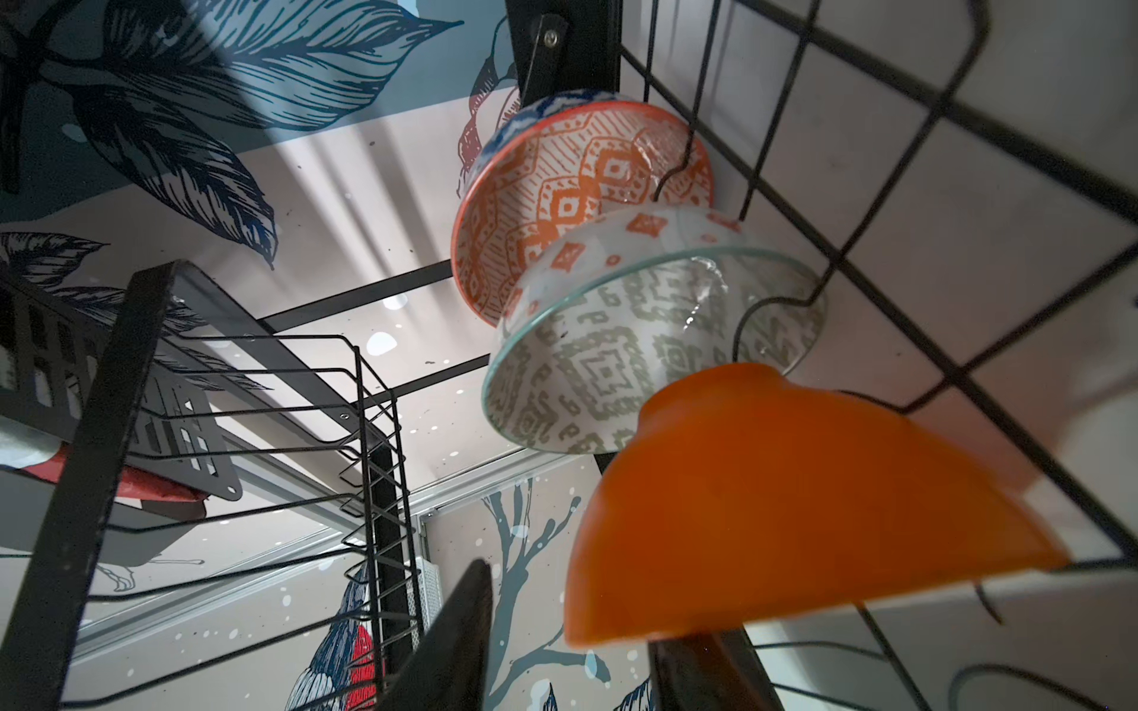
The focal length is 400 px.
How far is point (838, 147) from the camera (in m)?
0.10
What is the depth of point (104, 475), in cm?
12.1
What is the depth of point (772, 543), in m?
0.07
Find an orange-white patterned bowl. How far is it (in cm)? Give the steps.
Pixel: (587, 164)
Endpoints: (453, 271), (658, 107)
Size in the image = √((658 - 453)² + (271 - 107)²) = 263 px
Physical size ≈ 9.5 cm
Distance from the camera = focal length · physical size / size in the image = 400 · 9.5 / 263 = 14.4 cm
